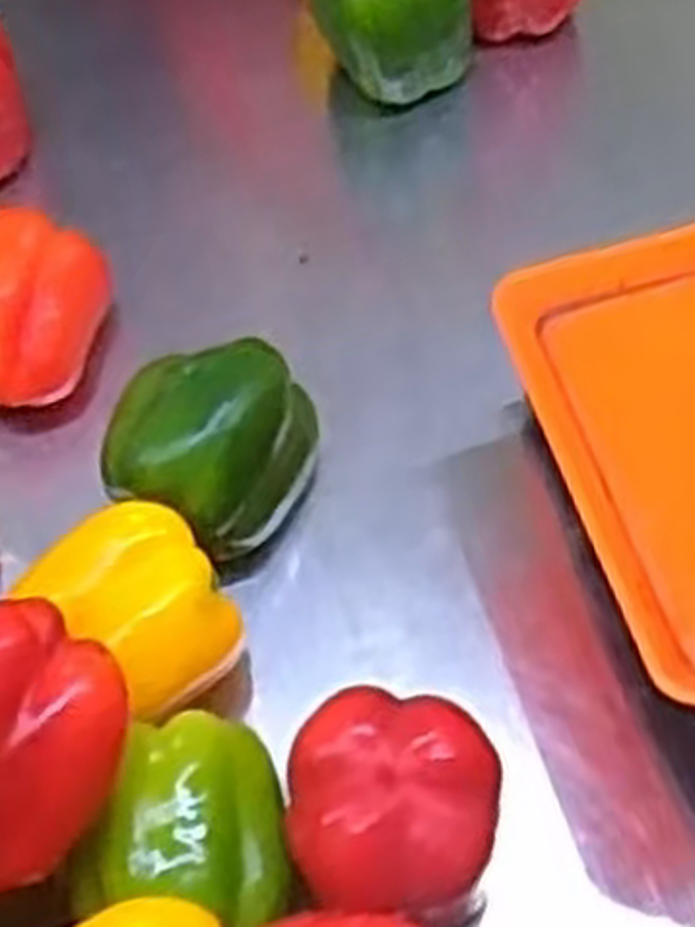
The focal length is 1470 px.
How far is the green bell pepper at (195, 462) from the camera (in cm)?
64.9
